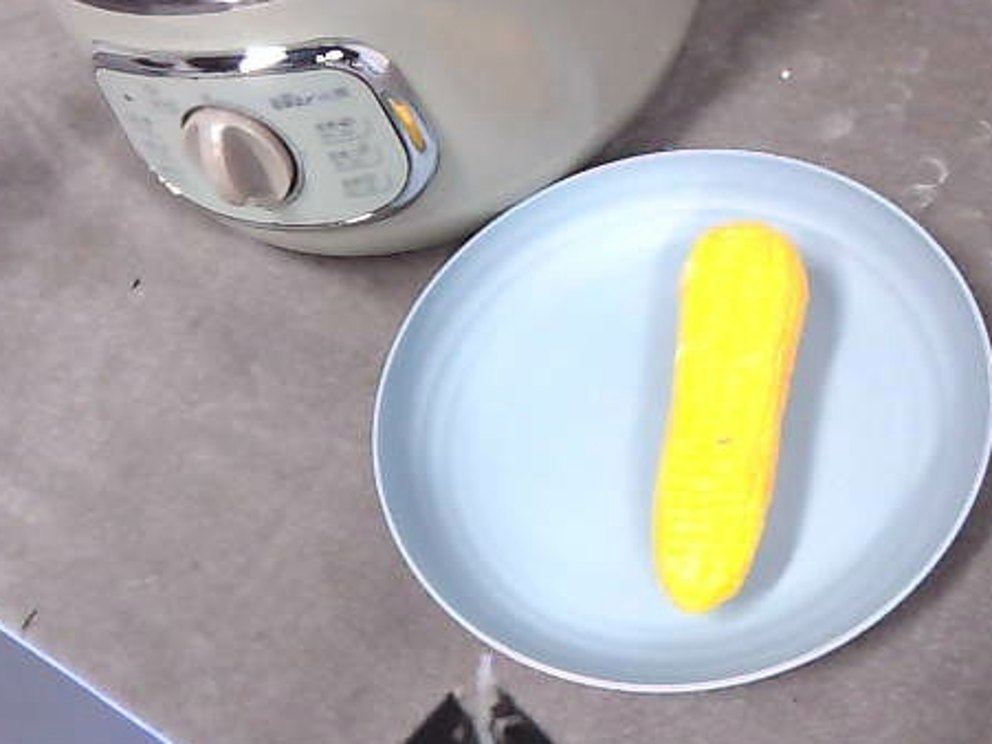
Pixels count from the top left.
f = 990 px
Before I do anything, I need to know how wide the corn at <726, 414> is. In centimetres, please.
3.4 cm
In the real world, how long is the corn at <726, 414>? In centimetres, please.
12.9 cm
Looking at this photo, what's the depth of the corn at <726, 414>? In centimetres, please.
30.1 cm
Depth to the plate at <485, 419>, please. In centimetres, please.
36.3 cm
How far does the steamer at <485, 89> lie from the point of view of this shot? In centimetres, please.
32.7 cm
